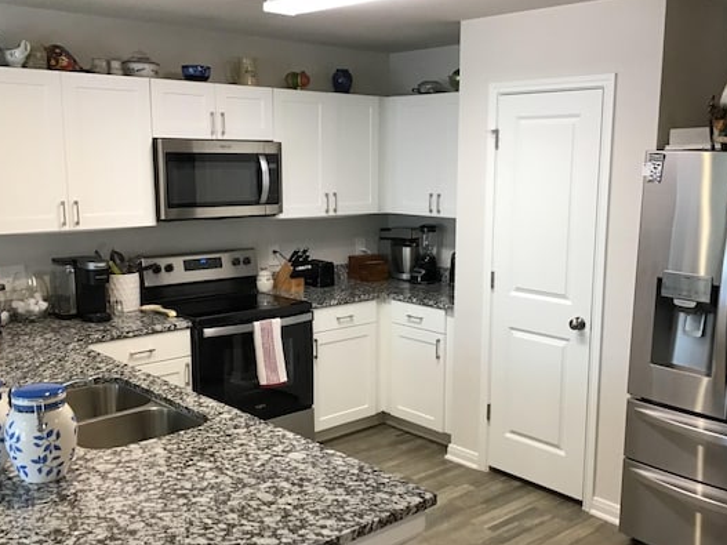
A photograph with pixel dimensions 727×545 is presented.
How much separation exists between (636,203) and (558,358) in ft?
2.78

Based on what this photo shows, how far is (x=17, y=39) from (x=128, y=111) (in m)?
0.60

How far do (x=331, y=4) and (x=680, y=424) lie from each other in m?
2.25

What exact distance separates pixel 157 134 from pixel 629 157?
7.45ft

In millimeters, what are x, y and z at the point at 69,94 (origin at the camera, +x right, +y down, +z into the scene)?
(-1359, -822, 3572)

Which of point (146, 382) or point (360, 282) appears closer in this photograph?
point (146, 382)

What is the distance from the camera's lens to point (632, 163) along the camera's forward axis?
10.9ft

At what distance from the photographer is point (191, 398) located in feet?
8.01

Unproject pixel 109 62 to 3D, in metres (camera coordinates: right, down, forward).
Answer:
(-1.26, -1.04, 3.85)

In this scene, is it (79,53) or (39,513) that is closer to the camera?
(39,513)

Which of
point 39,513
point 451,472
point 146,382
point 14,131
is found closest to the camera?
point 39,513

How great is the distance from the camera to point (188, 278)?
4.31 m

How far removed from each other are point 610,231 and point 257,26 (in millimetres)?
2202

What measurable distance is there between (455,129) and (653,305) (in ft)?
5.78

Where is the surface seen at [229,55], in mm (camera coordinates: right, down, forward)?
(-776, -1256, 4466)

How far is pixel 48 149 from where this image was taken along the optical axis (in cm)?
353

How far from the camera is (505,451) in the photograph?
13.1 ft

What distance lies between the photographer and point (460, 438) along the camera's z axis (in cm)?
424

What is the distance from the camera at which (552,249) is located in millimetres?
3659

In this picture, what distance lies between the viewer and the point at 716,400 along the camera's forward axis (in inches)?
116

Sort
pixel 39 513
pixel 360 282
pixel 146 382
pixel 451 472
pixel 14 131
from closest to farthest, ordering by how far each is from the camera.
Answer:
1. pixel 39 513
2. pixel 146 382
3. pixel 14 131
4. pixel 451 472
5. pixel 360 282

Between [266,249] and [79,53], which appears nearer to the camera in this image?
[79,53]

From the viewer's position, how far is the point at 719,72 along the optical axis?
139 inches
